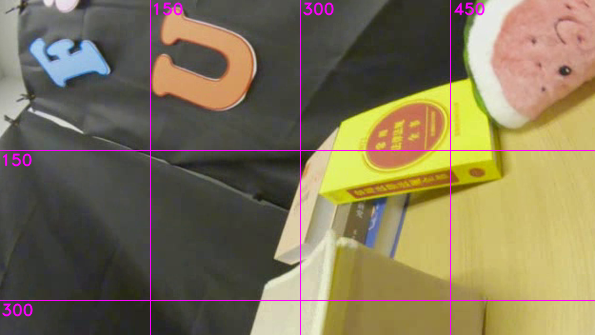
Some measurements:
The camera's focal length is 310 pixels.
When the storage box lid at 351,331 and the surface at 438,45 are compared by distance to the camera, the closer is the storage box lid at 351,331.
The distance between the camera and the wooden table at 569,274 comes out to 6.3 inches.
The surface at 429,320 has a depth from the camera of 6.6 inches.
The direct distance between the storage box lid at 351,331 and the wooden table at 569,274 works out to 7.7 inches.
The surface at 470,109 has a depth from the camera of 13.6 inches.
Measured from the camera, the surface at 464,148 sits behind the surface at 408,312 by 6.3 inches.
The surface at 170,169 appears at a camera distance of 41.7 inches.
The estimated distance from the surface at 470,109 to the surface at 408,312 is 12.2 inches.
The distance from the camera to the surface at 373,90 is 26.6 inches.
